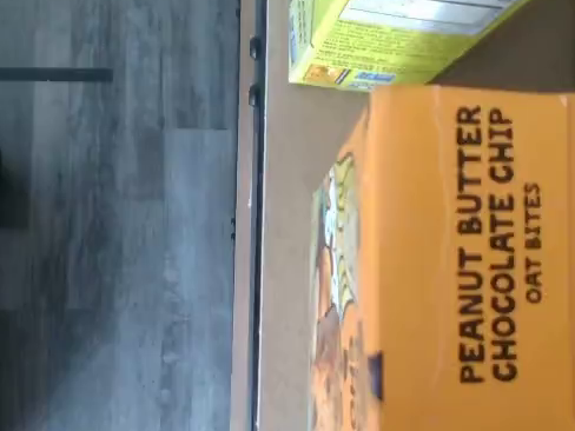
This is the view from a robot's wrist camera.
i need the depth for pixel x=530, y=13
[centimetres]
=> I'd estimate 28.8 centimetres.
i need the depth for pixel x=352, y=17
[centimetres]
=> I'd estimate 20.1 centimetres.
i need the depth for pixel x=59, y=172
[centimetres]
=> I'd estimate 97.7 centimetres.
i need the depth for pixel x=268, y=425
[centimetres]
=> I'd estimate 26.0 centimetres.
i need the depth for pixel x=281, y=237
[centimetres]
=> I'd estimate 26.7 centimetres.
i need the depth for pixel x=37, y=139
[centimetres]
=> I'd estimate 98.0 centimetres.
